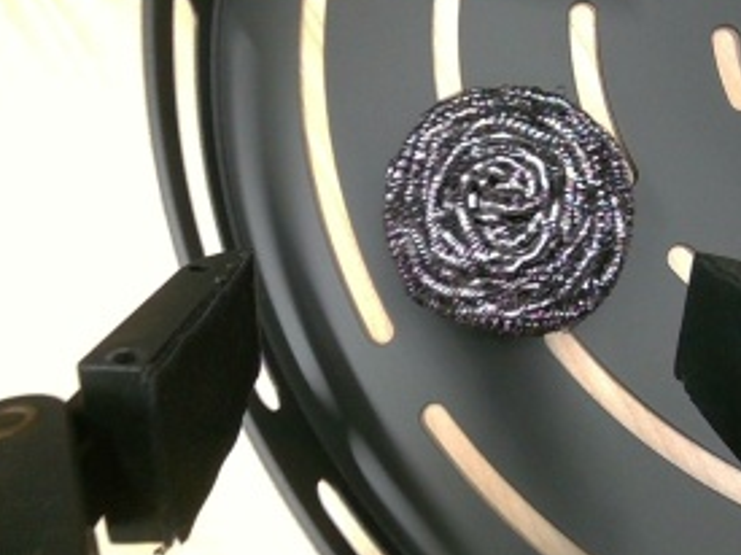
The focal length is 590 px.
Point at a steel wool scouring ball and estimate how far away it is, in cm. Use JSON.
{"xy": [510, 208], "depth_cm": 12.9}
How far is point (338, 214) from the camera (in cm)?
17.1
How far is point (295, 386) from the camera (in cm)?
16.5
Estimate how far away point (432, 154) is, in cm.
13.4
